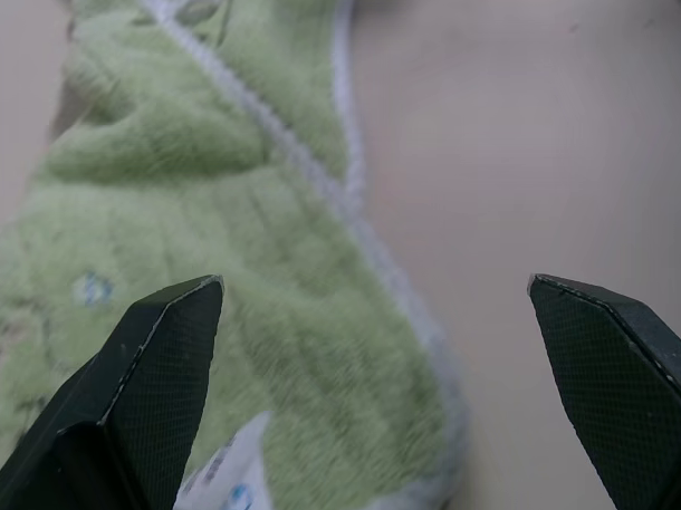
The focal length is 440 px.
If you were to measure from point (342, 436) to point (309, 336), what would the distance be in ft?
0.10

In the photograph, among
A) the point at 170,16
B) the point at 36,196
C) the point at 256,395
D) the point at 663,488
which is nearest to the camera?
the point at 663,488

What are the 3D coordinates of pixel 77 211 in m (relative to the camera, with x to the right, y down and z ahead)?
(-0.094, -0.016, 0.155)

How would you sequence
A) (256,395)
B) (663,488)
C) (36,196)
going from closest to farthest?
1. (663,488)
2. (256,395)
3. (36,196)

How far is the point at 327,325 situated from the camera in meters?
0.13

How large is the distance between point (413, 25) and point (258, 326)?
187mm

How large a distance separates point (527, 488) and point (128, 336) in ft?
0.31

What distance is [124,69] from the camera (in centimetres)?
19.3

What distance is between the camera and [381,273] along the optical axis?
143 mm

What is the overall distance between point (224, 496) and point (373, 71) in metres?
0.18

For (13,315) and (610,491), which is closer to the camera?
(610,491)

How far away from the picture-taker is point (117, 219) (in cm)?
15.3

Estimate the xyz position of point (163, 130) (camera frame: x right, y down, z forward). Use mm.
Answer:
(-69, -49, 169)

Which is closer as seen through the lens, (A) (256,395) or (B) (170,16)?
(A) (256,395)

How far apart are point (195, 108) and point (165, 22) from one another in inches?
3.43

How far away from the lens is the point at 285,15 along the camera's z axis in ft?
0.78

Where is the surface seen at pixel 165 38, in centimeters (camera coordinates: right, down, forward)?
(-8.8, -11.0, 21.9)

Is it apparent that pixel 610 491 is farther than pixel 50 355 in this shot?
No

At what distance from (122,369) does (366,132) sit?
0.483ft

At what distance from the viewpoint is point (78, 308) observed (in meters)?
0.14

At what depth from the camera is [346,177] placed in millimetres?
171

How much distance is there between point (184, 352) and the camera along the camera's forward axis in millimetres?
79

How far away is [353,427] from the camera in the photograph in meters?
0.12
